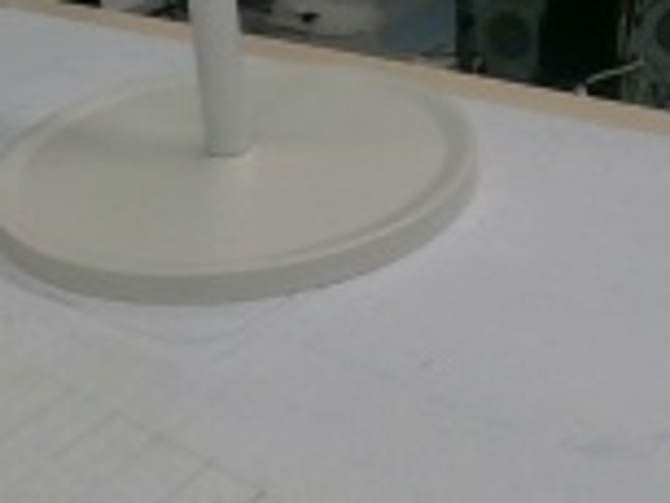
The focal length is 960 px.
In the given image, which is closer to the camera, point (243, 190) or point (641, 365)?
point (641, 365)

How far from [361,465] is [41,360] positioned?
116 mm

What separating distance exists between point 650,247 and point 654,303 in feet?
0.119

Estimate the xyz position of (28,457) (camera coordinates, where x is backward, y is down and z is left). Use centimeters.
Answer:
(-26.2, 5.9, 8.7)

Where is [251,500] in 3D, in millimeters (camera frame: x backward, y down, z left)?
(-243, 65, 22)

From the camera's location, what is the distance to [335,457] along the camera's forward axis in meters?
0.256

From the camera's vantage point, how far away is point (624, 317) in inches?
12.09

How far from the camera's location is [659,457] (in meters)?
0.251

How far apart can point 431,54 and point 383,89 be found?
2096 mm

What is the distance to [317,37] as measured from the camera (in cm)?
267.2

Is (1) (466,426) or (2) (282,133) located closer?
(1) (466,426)

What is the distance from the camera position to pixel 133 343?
30.9 cm

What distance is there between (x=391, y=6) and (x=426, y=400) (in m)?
2.692

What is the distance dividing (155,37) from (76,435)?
15.01 inches

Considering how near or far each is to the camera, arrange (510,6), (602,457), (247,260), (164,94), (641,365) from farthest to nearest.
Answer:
(510,6)
(164,94)
(247,260)
(641,365)
(602,457)

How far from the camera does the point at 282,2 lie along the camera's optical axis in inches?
115.40

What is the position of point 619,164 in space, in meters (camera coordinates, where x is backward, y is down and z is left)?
(-0.401, -0.034, -0.114)

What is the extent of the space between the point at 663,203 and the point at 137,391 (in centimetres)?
21.0

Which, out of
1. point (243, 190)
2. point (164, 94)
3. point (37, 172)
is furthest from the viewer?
point (164, 94)

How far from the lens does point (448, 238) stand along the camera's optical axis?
356 mm

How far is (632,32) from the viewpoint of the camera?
1731 mm

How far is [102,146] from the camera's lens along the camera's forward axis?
0.423 m

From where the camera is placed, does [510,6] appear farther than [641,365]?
Yes
